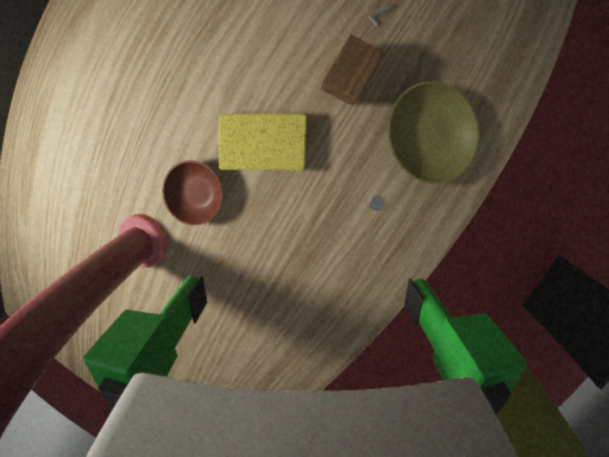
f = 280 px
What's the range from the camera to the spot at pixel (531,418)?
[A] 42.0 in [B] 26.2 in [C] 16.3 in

[A]

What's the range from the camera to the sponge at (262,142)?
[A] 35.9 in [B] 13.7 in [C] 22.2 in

[B]

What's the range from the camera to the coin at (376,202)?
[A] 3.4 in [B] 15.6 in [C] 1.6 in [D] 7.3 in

[B]

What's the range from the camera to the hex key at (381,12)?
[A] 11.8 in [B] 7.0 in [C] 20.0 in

[A]

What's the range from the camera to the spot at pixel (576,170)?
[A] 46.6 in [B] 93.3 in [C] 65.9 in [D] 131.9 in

[A]

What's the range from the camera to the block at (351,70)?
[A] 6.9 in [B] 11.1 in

[B]

